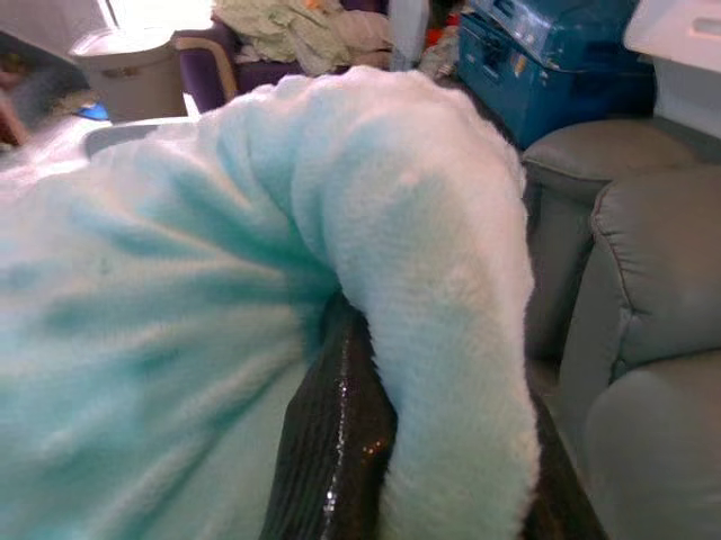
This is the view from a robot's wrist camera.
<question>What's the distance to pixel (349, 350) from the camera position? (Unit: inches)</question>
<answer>about 2.6 in</answer>
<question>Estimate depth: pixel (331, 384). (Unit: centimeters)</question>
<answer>about 6.4 cm</answer>
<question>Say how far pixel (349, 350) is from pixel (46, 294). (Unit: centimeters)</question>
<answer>about 6.7 cm</answer>
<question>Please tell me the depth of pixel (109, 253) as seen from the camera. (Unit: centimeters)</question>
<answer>about 9.8 cm</answer>
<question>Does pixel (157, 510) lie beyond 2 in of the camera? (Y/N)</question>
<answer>Y</answer>
